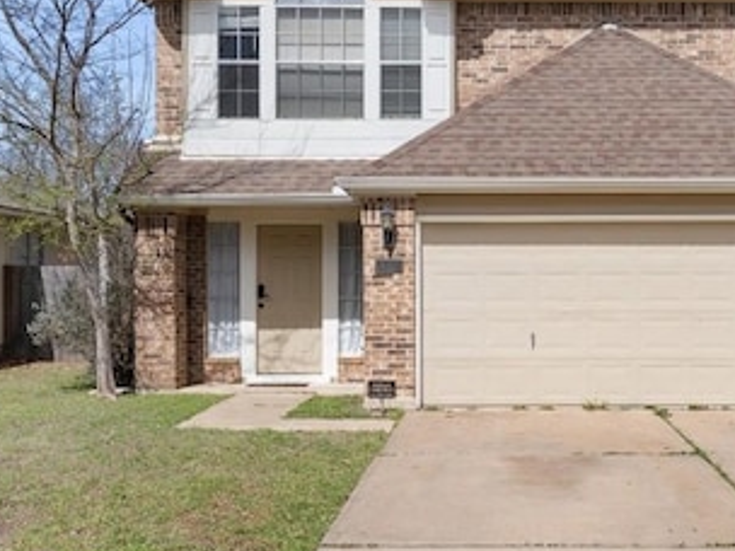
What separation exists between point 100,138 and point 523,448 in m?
7.99

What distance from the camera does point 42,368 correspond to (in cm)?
1671

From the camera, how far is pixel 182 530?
5.33 m

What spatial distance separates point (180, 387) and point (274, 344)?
1401 millimetres

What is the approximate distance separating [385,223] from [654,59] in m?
4.68

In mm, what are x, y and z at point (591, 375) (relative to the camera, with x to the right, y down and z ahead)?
(2601, 1165, 9597)

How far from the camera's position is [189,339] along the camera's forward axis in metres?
12.8

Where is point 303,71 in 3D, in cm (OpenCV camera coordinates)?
(-89, -300, 1282)

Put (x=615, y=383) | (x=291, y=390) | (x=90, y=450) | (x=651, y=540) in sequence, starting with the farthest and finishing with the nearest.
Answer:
(x=291, y=390)
(x=615, y=383)
(x=90, y=450)
(x=651, y=540)

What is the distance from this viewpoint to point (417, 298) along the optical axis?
391 inches

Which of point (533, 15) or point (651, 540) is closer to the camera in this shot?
point (651, 540)

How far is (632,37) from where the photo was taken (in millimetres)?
11824

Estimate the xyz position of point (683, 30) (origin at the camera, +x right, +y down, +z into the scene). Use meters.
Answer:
(4.82, -3.77, 12.46)

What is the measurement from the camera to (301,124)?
505 inches

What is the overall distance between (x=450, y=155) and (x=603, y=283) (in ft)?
7.71

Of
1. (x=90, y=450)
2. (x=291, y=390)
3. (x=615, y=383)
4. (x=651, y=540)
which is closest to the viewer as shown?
(x=651, y=540)

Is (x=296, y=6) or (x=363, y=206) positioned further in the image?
(x=296, y=6)

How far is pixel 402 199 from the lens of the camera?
392 inches

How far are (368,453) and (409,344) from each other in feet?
8.16

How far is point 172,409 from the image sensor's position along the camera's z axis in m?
10.5

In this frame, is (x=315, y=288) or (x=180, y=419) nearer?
(x=180, y=419)

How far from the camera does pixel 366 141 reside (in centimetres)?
1264

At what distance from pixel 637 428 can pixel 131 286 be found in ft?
25.1
